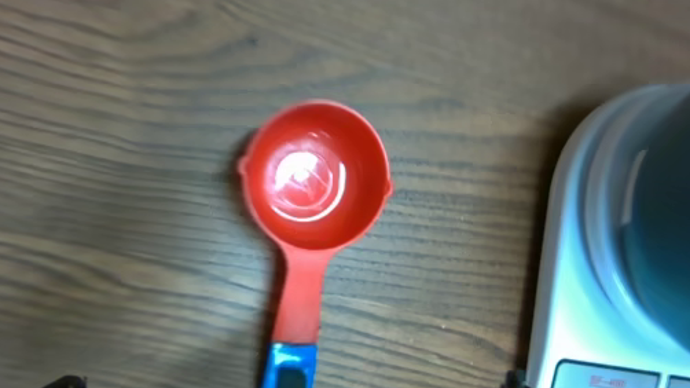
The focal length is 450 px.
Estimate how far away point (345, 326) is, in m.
0.22
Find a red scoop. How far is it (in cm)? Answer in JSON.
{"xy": [314, 165], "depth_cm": 20.3}
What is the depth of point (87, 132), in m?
0.20
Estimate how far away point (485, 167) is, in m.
0.24
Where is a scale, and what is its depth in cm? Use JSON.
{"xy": [609, 366], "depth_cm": 23.1}
